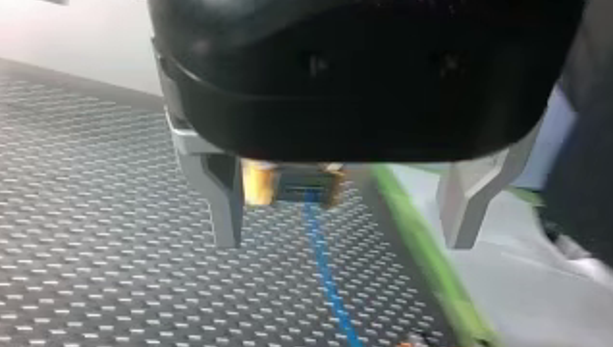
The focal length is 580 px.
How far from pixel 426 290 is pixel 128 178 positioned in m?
0.315

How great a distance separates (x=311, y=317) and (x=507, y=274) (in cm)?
31.5

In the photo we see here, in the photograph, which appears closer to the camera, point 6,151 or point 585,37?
point 6,151

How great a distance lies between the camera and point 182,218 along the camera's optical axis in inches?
21.43

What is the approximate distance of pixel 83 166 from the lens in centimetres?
56.9

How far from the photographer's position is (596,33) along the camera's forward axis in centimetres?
118.2

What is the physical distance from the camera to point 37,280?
1.340ft

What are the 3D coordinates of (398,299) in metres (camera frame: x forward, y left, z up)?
(0.542, -0.086, -0.118)

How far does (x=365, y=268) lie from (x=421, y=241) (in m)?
0.121

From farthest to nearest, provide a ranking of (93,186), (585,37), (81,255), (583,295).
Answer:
(585,37)
(583,295)
(93,186)
(81,255)

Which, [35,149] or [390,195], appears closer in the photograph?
[35,149]

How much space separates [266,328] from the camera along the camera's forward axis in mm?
445

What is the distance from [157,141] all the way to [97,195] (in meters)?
0.154

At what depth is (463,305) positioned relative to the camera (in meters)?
0.572

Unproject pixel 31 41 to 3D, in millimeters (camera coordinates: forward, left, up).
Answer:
(1166, 539, 259)

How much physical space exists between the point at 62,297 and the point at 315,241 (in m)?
0.258

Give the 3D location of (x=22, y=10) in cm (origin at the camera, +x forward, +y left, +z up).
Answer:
(114.3, 54.6, 31.2)

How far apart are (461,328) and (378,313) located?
8.3 centimetres

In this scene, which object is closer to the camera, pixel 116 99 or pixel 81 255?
pixel 81 255

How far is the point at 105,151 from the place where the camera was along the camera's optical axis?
610mm

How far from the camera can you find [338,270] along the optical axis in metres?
0.552

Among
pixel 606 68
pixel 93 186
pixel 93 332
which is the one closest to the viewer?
pixel 93 332

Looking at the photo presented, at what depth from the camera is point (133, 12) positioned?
117.0 centimetres
